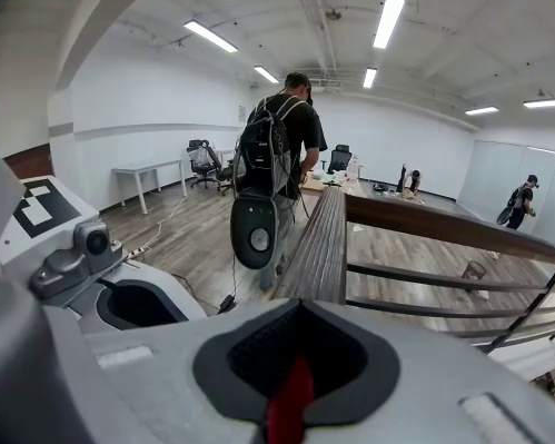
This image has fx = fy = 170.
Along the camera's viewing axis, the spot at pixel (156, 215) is 7.7 ft out.
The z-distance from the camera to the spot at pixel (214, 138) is 14.1 ft.
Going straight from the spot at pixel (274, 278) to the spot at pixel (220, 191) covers 8.6 ft.
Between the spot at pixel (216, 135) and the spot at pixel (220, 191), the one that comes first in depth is the spot at pixel (220, 191).
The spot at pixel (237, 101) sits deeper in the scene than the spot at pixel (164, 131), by 5.0 ft.
